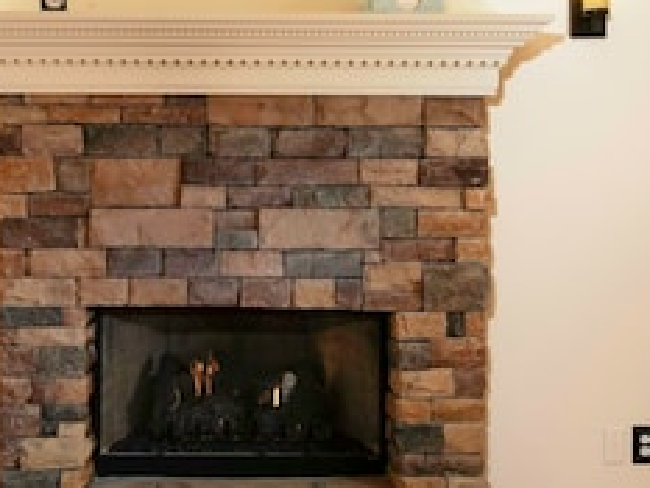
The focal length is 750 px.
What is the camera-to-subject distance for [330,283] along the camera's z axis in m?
2.26

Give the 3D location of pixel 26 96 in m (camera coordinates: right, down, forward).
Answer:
(-0.88, -0.44, 2.07)

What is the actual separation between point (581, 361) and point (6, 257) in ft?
5.95

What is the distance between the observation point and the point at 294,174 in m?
2.22

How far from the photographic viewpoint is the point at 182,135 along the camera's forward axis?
2.17 meters

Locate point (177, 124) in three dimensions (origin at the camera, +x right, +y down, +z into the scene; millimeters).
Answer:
(-450, -361, 2157)

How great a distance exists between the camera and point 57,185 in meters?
2.12

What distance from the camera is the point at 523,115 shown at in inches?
96.0

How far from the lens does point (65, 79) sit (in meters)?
2.05

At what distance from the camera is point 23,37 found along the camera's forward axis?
1.97 meters

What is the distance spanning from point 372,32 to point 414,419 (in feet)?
3.77

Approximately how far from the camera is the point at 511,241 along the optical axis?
97.2 inches

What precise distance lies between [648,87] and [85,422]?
2.04m

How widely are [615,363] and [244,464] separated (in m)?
1.22

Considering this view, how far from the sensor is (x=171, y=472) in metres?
2.36

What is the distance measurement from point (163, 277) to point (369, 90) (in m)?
0.82

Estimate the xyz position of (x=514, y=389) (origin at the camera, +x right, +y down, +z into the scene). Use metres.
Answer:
(0.58, 0.44, 2.51)

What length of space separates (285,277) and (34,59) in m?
0.97
